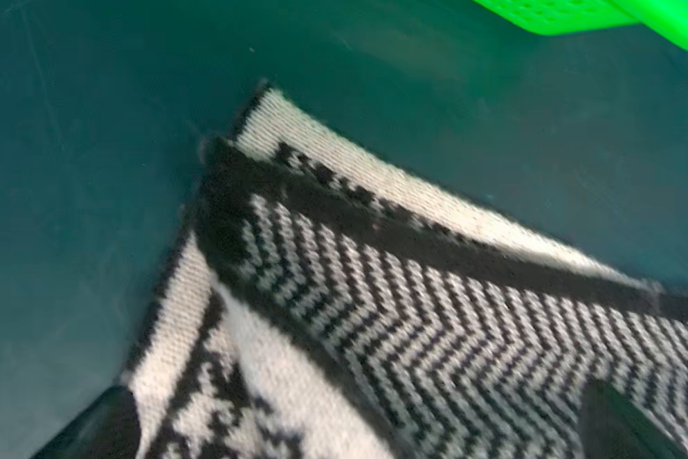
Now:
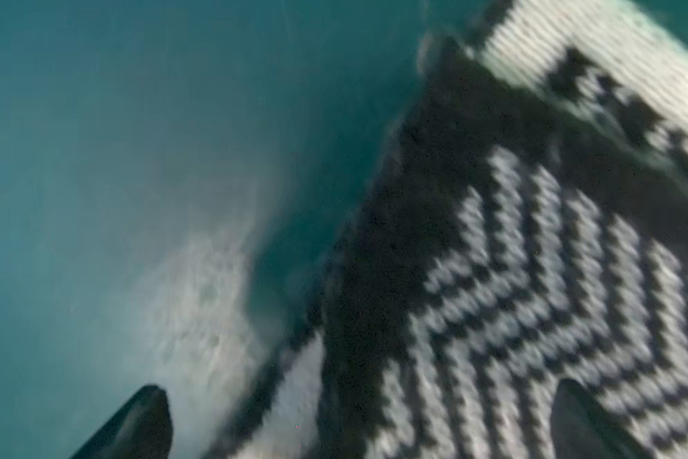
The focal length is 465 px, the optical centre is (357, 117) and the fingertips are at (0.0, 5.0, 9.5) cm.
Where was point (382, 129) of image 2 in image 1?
[187, 191]
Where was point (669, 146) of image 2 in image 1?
[340, 187]
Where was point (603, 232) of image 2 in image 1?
[316, 234]
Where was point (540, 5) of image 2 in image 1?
[260, 122]
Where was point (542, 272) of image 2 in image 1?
[289, 264]
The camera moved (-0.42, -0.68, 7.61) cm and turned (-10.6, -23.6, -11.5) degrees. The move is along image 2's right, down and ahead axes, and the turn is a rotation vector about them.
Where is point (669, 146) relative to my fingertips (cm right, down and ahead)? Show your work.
Match in image 1: (340, 187)
Lens distortion: small
With the camera's turn undone = (340, 187) rotated by (10.6, 23.6, 11.5) degrees = (533, 117)
Parallax in x = 533 − 669 = -136 px
Pixels from centre = 533 − 357 = 176 px
Depth = (focal length × move right − pixels from centre × move ahead) ÷ parallax = (465 × (-0.42) − 176 × 7.61) ÷ (-136) = (-195.3 − 1339.36) ÷ (-136) = -1534.66 ÷ (-136) = 11.3 cm
Right of the camera = (x − centre x) × depth ÷ focal length = (669 − 357) × 11.3 ÷ 465 = 7.6 cm
Down from the camera = (y − centre y) × depth ÷ focal length = (146 − 117) × 11.3 ÷ 465 = 0.7 cm
Offset = (right, down, depth) − fingertips = (7.6, 0.7, 11.3) − (0.0, 5.0, 9.5) = (7.6, -4.3, 1.8) cm
Between the fingers? no
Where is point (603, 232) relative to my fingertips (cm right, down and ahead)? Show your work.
Match in image 1: (316, 234)
Lens distortion: small
With the camera's turn undone = (316, 234) rotated by (10.6, 23.6, 11.5) degrees = (496, 157)
Parallax in x = 496 − 603 = -107 px
Pixels from centre = 496 − 357 = 139 px
Depth = (focal length × move right − pixels from centre × move ahead) ÷ parallax = (465 × (-0.42) − 139 × 7.61) ÷ (-107) = (-195.3 − 1057.79) ÷ (-107) = -1253.09 ÷ (-107) = 11.7 cm
Right of the camera ≈ 6.2 cm
Down from the camera ≈ 2.7 cm
Offset = (right, down, depth) − fingertips = (6.2, 2.7, 11.7) − (0.0, 5.0, 9.5) = (6.2, -2.3, 2.2) cm
Between the fingers? no
